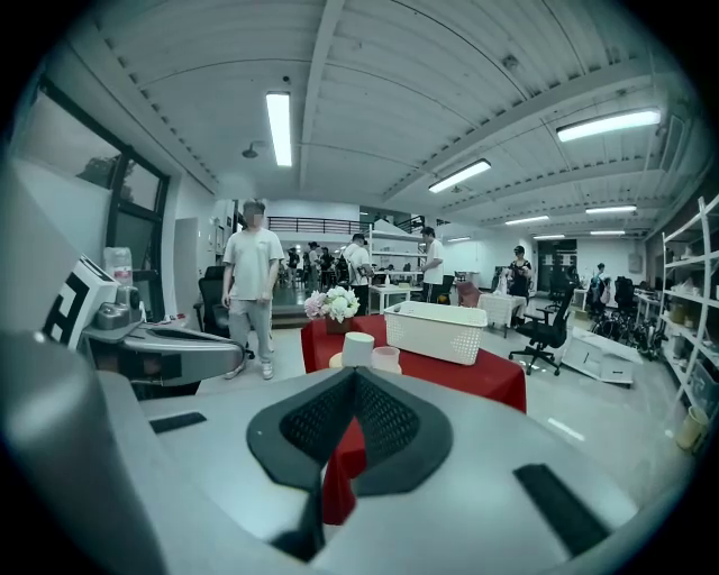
1. Depth-wise, which is further back, the spot at column 389, row 167 or the smaller pink cup @ column 384, row 358?
spot at column 389, row 167
2. How far is the spot at column 297, row 315 from me, looking through this camera (feet)?
10.6
3. Depth reading at the spot at column 329, row 299 (feet)?
2.3
4. Is the gap between the camera and the spot at column 270, row 276 smaller than 3.1 feet? (yes/no)
no
5. what is distance of the spot at column 240, row 281 to the camera
(Unit: feet)
4.4
6. At what distance from the camera does the spot at column 471, row 194 appear (feet)?
10.4
7. Does the spot at column 287, row 313 fall at a range of less than 20 feet from the camera? (yes/no)
yes
